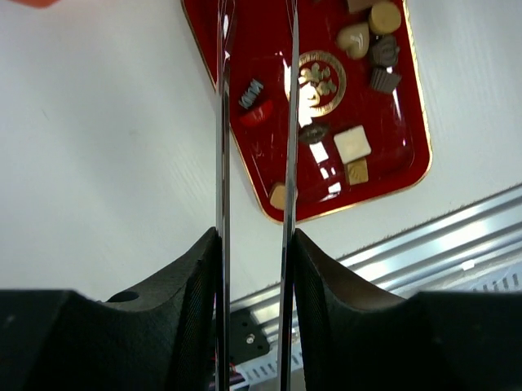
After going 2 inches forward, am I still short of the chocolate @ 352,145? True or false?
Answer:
True
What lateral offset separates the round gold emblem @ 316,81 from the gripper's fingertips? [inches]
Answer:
Right by 2.1 inches
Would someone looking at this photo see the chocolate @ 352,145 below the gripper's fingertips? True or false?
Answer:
False
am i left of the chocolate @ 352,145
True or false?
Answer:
True
